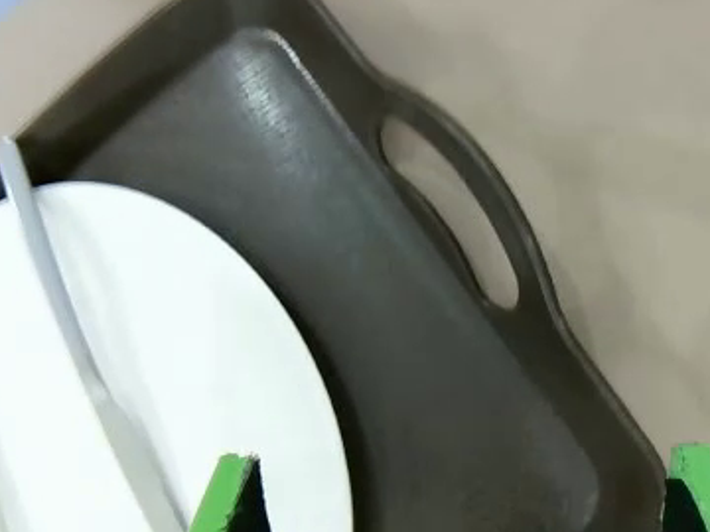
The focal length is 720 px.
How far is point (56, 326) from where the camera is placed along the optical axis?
29.9 cm

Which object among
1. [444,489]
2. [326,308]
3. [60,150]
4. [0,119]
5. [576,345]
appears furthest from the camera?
[0,119]

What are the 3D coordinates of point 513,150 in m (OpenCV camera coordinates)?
(0.061, -0.045, 0.270)

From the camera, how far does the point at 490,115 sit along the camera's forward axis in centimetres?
27.5

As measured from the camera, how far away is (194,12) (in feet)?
0.94

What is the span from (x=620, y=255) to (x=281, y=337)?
12.9 centimetres

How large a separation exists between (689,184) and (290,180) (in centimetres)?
15.7

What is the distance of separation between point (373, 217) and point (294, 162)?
41mm

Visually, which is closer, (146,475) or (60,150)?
(146,475)

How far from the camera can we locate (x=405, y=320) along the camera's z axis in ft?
0.88

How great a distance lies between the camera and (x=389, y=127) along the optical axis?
283 millimetres

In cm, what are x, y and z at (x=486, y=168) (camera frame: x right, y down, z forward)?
(4.3, -3.2, 23.2)

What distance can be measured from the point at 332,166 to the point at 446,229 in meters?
0.05

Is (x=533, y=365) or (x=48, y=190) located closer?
(x=533, y=365)

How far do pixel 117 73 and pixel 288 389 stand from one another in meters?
0.16

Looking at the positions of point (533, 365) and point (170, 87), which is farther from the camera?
point (170, 87)

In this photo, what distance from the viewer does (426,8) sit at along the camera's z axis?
28.7 centimetres

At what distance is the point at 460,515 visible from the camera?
25.4 centimetres

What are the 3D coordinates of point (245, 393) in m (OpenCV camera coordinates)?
(-0.041, 0.047, 0.263)

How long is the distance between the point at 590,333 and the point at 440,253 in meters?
0.06

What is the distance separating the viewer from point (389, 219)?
27.5cm

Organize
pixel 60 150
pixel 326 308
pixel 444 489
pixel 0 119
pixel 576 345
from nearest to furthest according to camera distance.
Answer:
pixel 576 345
pixel 444 489
pixel 326 308
pixel 60 150
pixel 0 119

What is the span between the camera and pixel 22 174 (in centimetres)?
28.5
